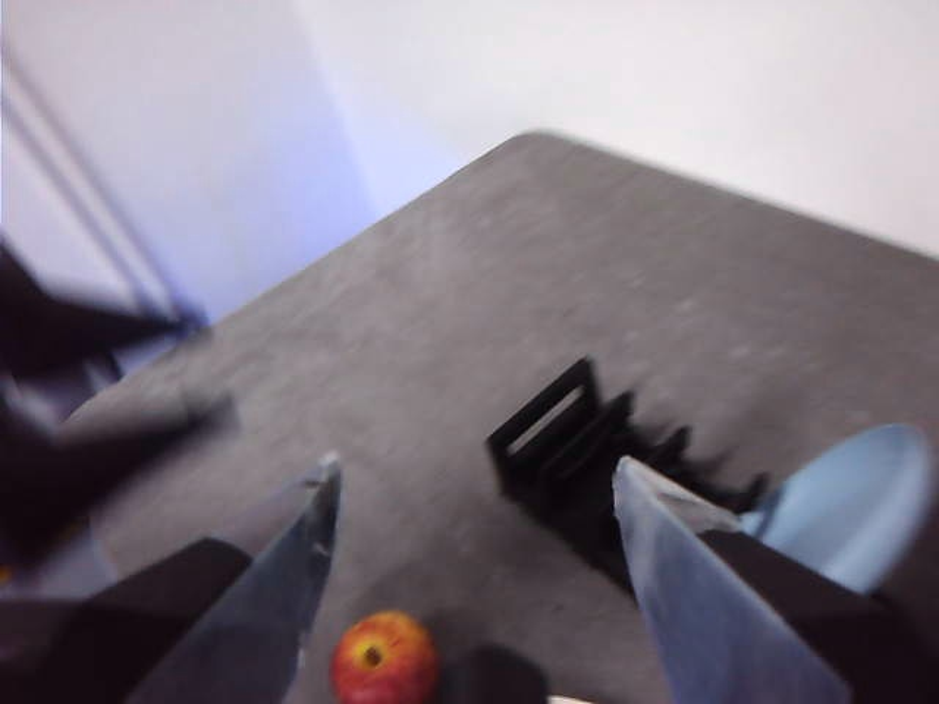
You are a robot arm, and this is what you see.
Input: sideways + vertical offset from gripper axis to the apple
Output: 6.1 centimetres left and 27.2 centimetres down should do it.
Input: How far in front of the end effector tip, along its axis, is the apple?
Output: About 21.4 centimetres, forward only.
